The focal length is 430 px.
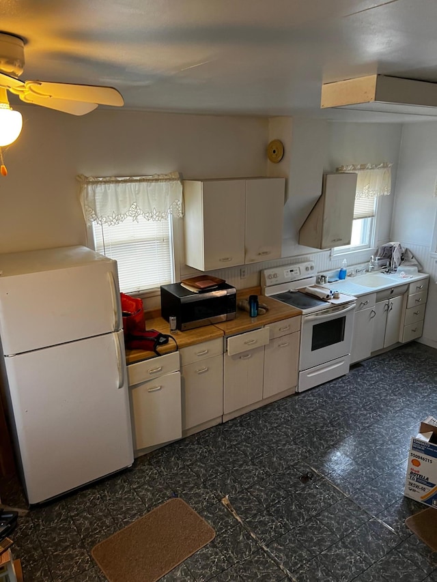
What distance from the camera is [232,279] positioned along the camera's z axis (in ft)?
13.5

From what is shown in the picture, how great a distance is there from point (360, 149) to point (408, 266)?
1.55 meters

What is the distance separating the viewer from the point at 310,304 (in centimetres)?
407

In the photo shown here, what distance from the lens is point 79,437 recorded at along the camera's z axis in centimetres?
279

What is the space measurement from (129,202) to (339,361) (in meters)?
2.59

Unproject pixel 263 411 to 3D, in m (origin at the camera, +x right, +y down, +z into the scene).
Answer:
(0.41, 1.09, 3.85)

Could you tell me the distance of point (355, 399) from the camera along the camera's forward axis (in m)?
4.03

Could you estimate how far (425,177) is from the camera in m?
4.93

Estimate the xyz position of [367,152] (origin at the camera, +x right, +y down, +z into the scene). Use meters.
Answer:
(1.67, -1.56, 4.78)

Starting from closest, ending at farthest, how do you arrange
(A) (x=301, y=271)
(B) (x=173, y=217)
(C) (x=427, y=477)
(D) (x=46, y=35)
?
(D) (x=46, y=35) < (C) (x=427, y=477) < (B) (x=173, y=217) < (A) (x=301, y=271)

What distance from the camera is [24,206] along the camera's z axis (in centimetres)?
297

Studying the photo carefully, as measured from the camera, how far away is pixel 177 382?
321 cm

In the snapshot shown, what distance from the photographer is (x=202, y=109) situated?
10.6 ft

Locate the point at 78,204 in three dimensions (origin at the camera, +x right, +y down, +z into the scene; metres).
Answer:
(-1.04, -0.65, 3.18)

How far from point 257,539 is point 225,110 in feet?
9.84

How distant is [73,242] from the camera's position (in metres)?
3.22

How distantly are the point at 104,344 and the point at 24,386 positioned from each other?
20.3 inches

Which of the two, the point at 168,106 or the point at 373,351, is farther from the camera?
the point at 373,351

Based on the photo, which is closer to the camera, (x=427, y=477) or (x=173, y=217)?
(x=427, y=477)

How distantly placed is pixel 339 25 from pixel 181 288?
2528 mm

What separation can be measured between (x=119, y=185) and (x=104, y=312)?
111 centimetres

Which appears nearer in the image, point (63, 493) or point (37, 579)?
point (37, 579)

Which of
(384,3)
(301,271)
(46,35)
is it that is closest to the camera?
(384,3)
